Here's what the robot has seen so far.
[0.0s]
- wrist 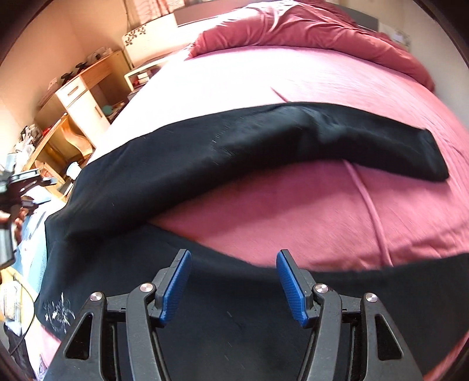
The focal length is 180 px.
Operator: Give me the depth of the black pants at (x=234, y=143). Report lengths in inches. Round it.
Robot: 7 inches
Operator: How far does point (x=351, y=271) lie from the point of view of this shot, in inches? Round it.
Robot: 5 inches
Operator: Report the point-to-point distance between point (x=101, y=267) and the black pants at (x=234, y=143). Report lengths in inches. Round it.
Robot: 9 inches
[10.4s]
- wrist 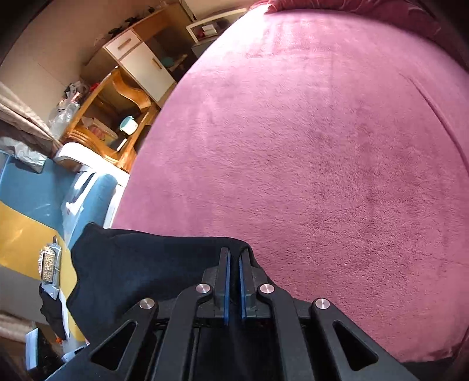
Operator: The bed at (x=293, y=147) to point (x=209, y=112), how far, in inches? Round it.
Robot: 5 inches
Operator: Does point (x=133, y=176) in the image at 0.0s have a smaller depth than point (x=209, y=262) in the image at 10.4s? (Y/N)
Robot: N
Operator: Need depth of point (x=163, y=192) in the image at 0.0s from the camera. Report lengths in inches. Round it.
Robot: 7 inches
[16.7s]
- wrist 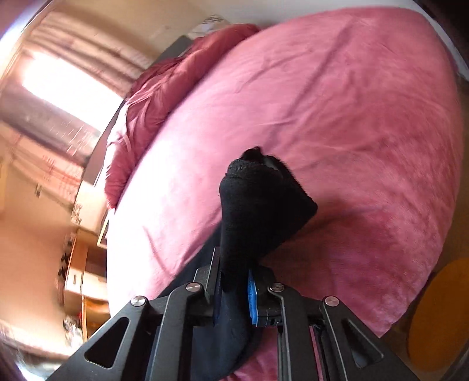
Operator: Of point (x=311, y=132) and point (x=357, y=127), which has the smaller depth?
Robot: point (x=357, y=127)
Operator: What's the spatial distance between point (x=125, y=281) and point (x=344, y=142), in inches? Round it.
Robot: 24 inches
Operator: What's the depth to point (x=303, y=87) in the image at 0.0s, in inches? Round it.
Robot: 12 inches
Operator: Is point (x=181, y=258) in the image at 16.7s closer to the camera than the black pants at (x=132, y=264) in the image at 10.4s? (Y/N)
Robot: N
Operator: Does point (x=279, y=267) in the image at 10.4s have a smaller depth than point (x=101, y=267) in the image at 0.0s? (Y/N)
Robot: Y
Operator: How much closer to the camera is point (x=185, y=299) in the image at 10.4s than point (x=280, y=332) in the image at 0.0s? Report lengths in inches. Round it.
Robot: 2 inches
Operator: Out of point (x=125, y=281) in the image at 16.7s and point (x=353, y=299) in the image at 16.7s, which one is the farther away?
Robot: point (x=125, y=281) in the image at 16.7s
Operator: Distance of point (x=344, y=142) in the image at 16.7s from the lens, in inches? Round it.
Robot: 7 inches
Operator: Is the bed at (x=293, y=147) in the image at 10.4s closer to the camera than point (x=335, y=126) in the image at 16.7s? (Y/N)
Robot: Y
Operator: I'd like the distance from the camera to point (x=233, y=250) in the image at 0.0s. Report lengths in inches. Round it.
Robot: 7 inches
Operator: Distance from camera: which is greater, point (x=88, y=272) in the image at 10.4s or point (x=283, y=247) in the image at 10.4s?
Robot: point (x=88, y=272) in the image at 10.4s
